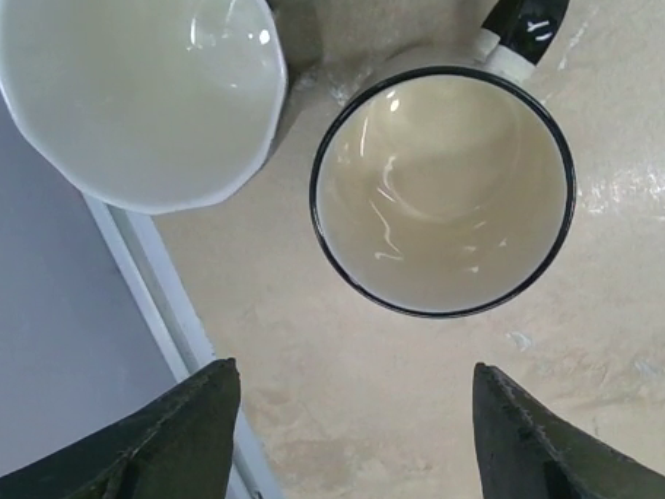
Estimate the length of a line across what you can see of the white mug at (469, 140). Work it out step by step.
Actual span ≈ 7.8 cm
Endpoints: (321, 145), (564, 138)
Span in pixels = √((564 - 321)² + (145 - 138)²) = 243 px
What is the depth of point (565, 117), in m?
0.280
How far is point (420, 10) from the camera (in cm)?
26.4
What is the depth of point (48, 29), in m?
0.172
